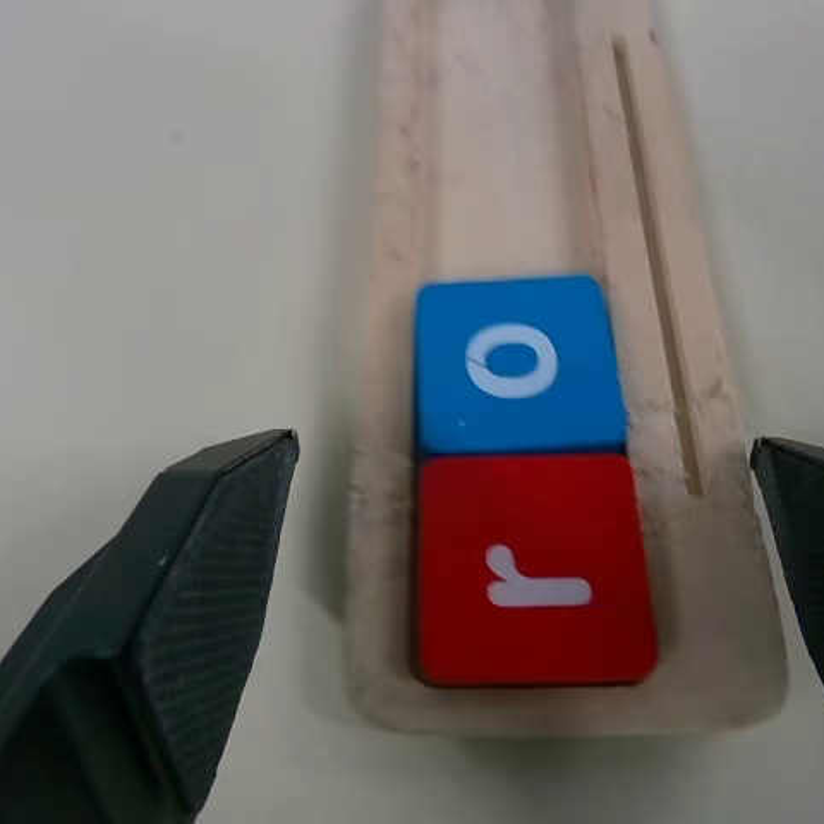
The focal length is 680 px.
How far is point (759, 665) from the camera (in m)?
0.091
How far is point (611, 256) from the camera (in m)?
0.120
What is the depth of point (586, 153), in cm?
13.3
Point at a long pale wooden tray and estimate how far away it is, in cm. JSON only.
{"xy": [514, 222], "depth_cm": 12.9}
